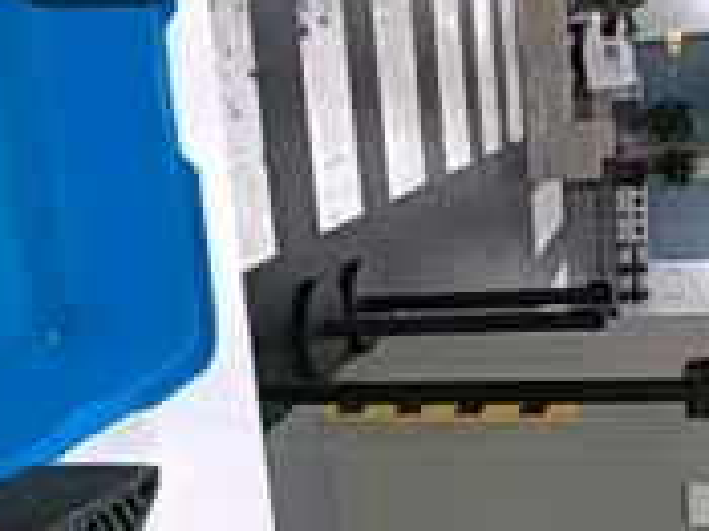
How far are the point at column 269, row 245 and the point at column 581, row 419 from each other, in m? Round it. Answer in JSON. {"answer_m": 1.02}
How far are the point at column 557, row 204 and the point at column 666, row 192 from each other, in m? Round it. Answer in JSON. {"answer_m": 3.53}
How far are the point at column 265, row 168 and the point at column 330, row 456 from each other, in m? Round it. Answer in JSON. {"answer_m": 0.94}
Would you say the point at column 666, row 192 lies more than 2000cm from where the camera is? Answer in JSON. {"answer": false}
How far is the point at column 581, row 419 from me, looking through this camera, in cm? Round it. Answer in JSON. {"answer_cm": 249}
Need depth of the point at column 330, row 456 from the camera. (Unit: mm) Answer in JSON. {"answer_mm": 2800}
